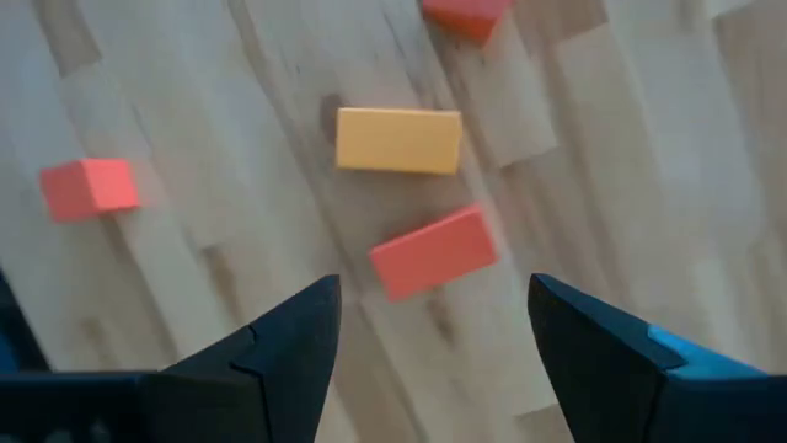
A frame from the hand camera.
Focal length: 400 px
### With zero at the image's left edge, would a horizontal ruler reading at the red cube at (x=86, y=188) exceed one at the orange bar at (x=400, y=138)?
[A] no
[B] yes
A

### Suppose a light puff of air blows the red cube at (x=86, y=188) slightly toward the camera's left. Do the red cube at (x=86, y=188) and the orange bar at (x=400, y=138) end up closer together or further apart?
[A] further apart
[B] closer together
A

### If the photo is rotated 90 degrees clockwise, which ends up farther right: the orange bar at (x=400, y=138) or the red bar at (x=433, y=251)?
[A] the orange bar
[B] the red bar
A

